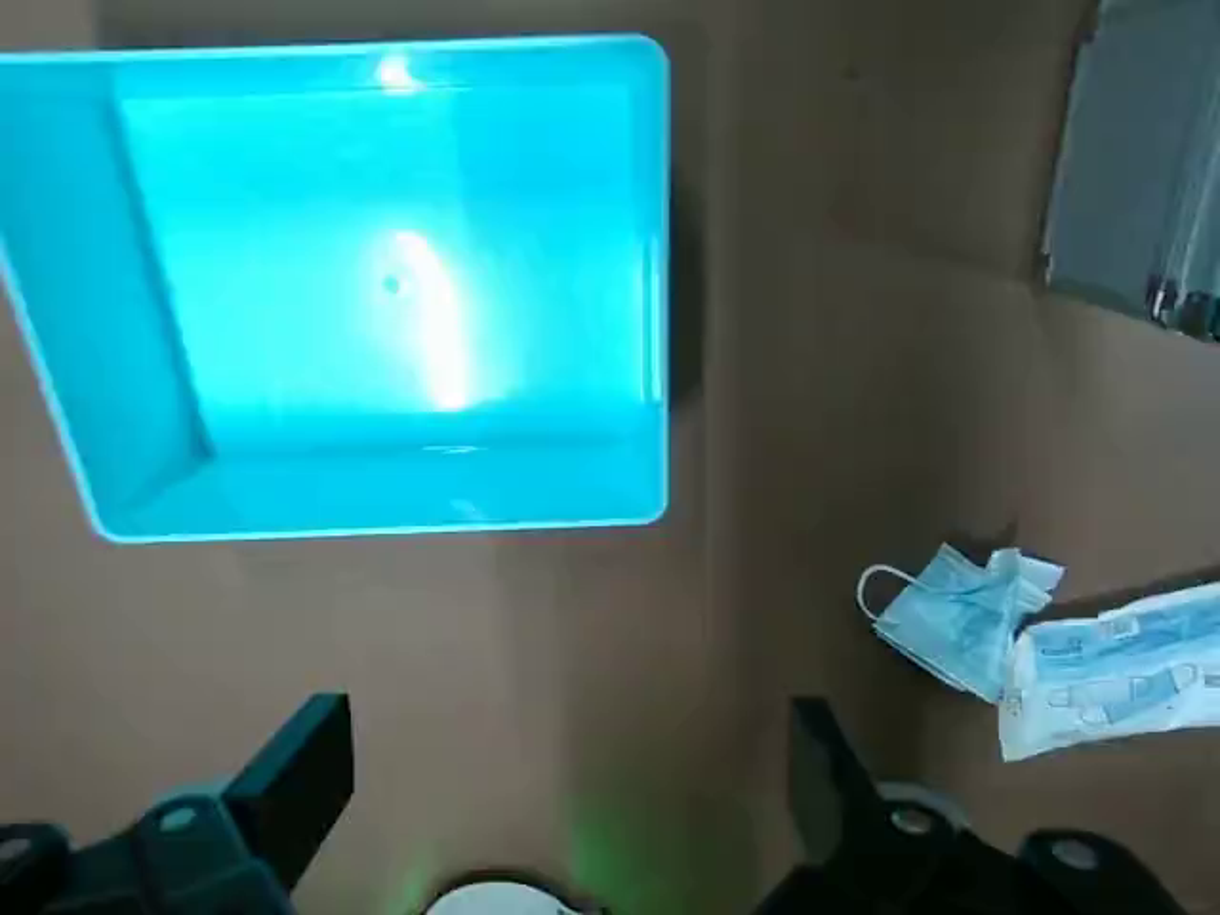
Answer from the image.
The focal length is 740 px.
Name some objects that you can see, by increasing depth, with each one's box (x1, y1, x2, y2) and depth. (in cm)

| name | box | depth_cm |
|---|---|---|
| blue plastic bin | [0, 36, 669, 541] | 46.0 |
| blue face mask | [856, 545, 1064, 703] | 53.4 |
| white plastic packet | [999, 583, 1220, 761] | 57.1 |

